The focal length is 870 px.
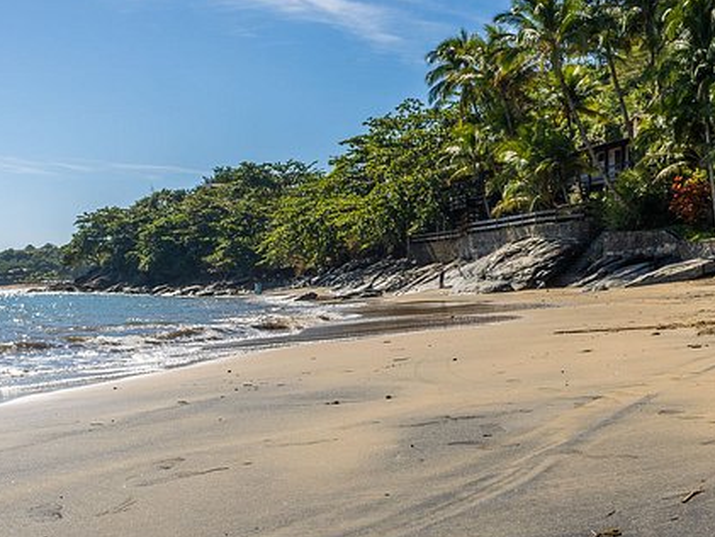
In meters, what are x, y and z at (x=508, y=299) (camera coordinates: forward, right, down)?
(29.12, 4.91, 1.02)

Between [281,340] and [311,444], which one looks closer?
[311,444]

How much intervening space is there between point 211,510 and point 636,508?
70.9 inches

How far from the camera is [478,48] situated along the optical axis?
47227mm

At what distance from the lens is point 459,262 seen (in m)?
43.3

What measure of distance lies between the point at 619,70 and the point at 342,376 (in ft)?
157

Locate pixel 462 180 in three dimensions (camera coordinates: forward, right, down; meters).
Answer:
(50.53, 5.96, -5.00)

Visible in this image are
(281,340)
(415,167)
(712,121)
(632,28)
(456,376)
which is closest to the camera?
(456,376)

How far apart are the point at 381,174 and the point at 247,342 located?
35.5 m

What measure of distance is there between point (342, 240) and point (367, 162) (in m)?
5.54

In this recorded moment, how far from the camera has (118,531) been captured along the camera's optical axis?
3683 millimetres

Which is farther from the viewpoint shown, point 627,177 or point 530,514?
point 627,177

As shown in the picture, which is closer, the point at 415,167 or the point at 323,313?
the point at 323,313

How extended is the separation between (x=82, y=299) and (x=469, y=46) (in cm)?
3307

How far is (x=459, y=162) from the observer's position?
4746cm

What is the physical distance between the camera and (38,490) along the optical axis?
4.50 metres

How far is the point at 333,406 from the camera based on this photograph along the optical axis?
7.21 metres

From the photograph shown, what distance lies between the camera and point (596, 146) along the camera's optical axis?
41.9 metres

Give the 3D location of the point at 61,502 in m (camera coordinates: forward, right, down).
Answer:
(4.24, -1.46, 1.16)

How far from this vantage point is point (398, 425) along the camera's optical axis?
5948 millimetres

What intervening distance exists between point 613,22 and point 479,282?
13175 mm

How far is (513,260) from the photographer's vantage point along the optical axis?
1418 inches

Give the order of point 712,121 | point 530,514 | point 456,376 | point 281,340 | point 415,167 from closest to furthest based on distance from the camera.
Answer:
point 530,514, point 456,376, point 281,340, point 712,121, point 415,167
